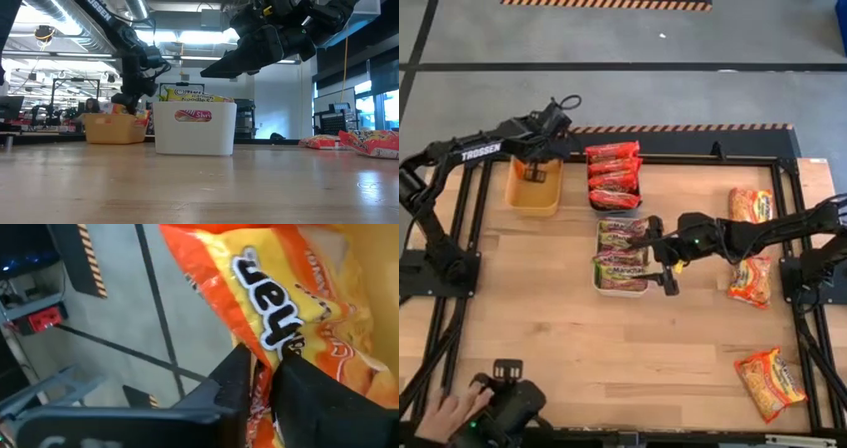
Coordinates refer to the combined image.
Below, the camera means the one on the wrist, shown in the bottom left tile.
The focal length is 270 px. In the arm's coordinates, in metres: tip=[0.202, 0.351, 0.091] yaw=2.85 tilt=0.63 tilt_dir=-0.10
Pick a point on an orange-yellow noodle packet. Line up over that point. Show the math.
Orange-yellow noodle packet: at (281, 295)
Where the gripper would land: (331, 283)
Offset right in the picture ≈ 0.009 m (measured parallel to the ground, though from here the point appears left of the landing spot)
Offset up in the picture ≈ 0.029 m (measured parallel to the ground, though from here the point appears below the landing spot)
Picture right, in the arm's axes = (cos(yaw), sin(yaw)) = (cos(2.85), sin(2.85)) = (-0.958, 0.287)
Picture up, in the arm's axes = (-sin(yaw), cos(yaw)) = (-0.287, -0.958)
Move = offset right · picture right + offset up · picture up = 0.009 · (-0.958, 0.287) + 0.029 · (-0.287, -0.958) = (-0.017, -0.025) m
New position = tip + move = (0.202, 0.351) + (-0.017, -0.025) = (0.185, 0.326) m
Distance to move = √((-0.017)² + (-0.025)²) = 0.030 m
Lined up before moving (within 0.02 m)? 0.030 ≥ 0.02, so no
